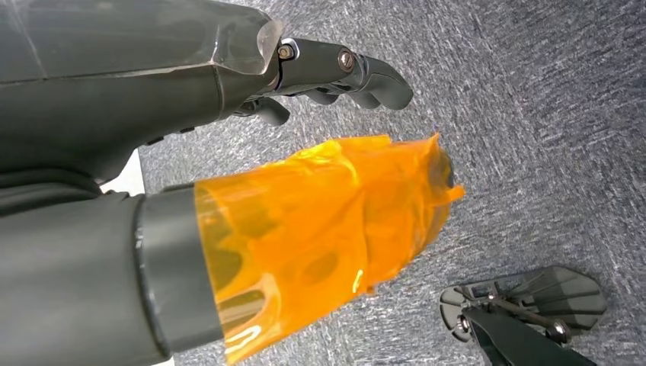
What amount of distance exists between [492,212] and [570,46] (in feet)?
0.883

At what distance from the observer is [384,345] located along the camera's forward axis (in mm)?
653

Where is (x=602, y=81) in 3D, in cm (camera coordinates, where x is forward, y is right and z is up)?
(45.3, 38.8, 14.5)

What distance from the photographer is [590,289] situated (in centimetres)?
44.5

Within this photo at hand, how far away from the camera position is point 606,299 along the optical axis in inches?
17.55

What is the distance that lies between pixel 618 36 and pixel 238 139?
0.811m

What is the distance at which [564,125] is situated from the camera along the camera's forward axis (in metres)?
0.478

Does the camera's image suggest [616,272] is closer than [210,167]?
Yes

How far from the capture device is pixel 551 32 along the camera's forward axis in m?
0.490

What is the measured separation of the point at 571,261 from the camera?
470mm

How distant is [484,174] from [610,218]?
0.173 m

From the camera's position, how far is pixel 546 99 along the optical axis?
0.492 m

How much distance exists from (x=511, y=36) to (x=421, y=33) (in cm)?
15.5

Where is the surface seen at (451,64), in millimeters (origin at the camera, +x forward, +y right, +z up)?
(576, 224, 215)

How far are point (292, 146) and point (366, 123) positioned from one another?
0.684 ft

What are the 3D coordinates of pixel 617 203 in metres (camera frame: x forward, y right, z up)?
(0.441, 0.399, -0.023)

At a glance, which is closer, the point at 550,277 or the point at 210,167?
the point at 550,277

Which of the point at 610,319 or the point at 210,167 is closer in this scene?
the point at 610,319

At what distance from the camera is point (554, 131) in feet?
1.592

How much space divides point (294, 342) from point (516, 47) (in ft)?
2.514

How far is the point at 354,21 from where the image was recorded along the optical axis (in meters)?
0.699
